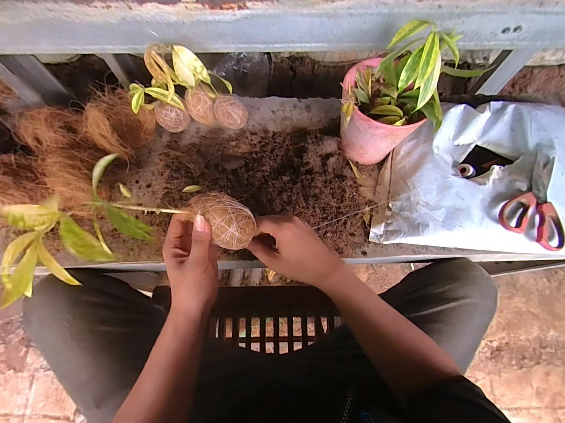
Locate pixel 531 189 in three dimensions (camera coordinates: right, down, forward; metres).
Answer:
(0.436, -0.039, 0.435)

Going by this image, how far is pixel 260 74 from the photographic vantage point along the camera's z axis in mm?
869

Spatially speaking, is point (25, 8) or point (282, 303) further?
point (282, 303)

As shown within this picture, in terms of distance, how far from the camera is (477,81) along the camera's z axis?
85.5 cm

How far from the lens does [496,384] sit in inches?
35.88

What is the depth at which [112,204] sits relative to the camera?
1.013 feet

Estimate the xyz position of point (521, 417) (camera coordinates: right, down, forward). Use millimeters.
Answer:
(865, 747, 899)

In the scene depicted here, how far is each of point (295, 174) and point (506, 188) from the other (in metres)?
0.375

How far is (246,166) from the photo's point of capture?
51.1 centimetres

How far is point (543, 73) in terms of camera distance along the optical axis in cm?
89.7

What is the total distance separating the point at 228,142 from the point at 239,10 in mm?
239

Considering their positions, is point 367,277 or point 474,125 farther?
point 367,277

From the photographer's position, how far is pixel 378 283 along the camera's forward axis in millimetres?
991

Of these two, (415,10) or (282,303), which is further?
(282,303)

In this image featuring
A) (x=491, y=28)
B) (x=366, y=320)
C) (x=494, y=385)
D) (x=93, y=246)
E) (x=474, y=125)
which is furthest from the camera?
(x=494, y=385)

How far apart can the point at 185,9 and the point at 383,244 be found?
0.494m

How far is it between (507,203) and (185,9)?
59.2 centimetres

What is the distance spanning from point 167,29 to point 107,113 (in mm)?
191

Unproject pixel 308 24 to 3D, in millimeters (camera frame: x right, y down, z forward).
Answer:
(39, -282, 374)

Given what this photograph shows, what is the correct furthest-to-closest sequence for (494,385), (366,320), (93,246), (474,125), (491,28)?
(494,385)
(474,125)
(491,28)
(366,320)
(93,246)

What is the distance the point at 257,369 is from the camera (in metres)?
0.447

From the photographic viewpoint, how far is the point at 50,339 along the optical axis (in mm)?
392

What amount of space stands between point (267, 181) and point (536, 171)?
1.596ft
